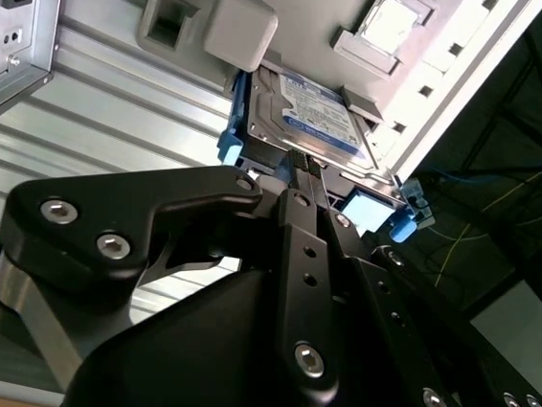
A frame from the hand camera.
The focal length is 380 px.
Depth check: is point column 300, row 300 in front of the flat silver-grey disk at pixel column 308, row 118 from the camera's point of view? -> yes
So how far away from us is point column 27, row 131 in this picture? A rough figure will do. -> 353 millimetres
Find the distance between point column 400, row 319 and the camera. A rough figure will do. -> 86 millimetres
